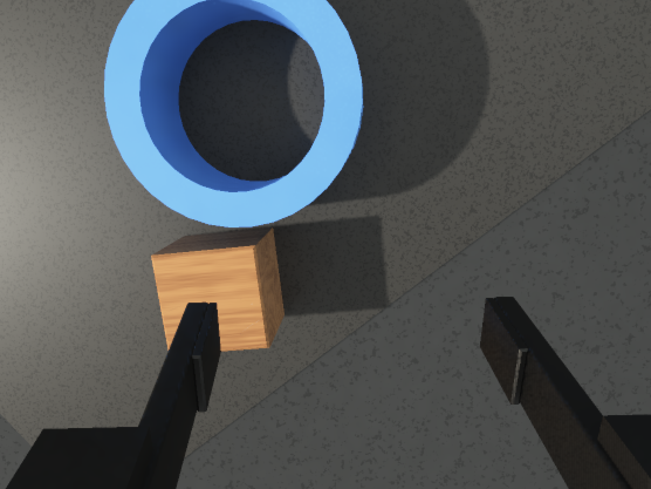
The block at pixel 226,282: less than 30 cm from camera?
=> yep
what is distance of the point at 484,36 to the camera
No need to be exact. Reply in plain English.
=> Looking through the camera, the point at 484,36 is about 26 cm away.
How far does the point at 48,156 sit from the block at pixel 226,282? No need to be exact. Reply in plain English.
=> The 3D distance between the block at pixel 226,282 and the point at 48,156 comes to 12 cm.
